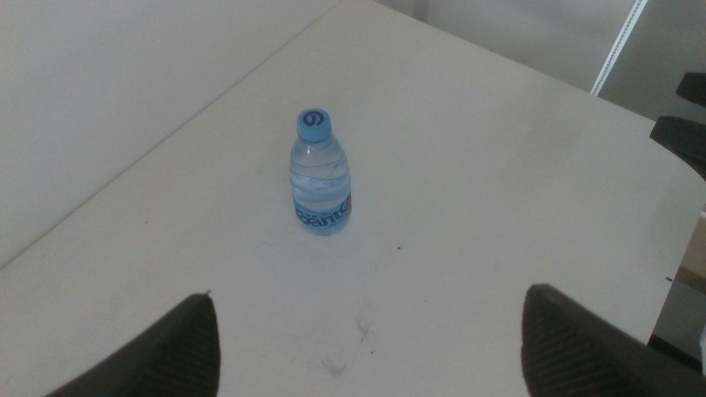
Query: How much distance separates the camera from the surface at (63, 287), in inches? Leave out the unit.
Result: 21.8
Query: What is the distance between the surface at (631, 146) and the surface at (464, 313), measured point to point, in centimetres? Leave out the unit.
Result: 33.0
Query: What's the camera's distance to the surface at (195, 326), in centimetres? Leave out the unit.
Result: 10.3
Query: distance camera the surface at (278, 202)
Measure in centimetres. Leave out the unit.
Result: 61.0
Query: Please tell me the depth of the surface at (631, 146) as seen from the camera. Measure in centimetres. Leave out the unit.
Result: 64.8
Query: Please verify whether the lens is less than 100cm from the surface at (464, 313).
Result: Yes
